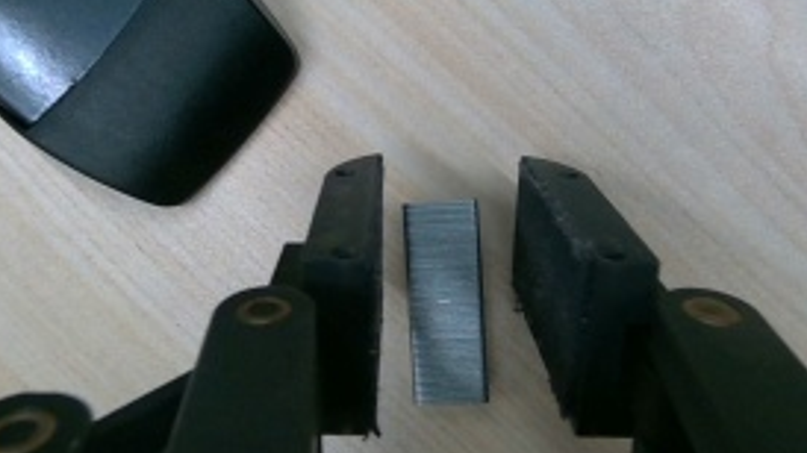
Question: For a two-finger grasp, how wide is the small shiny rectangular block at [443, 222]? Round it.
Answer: Just about 1 cm.

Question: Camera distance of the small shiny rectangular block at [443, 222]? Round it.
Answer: Somewhere near 10 cm.

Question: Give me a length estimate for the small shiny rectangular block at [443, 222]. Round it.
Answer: That's around 3 cm.

